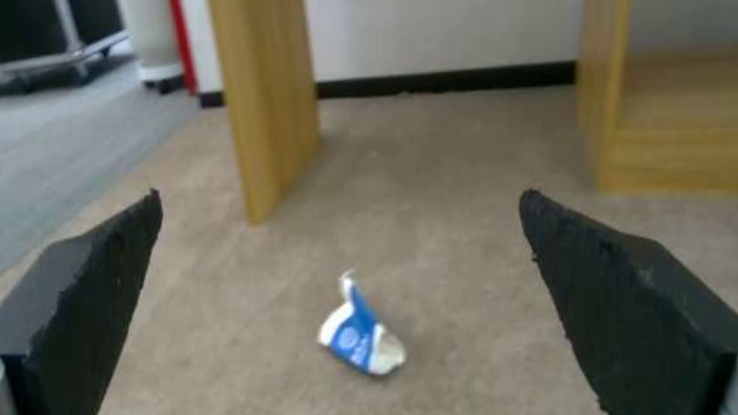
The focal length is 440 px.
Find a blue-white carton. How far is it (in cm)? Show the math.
Location: (360, 330)
Endpoints: (329, 350), (376, 317)
Span in pixels = sqrt((376 - 329)^2 + (350 - 317)^2) = 57 px
True span: about 7.6 cm
Distance from the camera = focal length * true span / span in pixels = 440 * 7.6 / 57 = 58.7 cm
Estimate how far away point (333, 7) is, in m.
1.356
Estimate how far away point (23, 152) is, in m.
1.700
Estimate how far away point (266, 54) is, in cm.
93.2
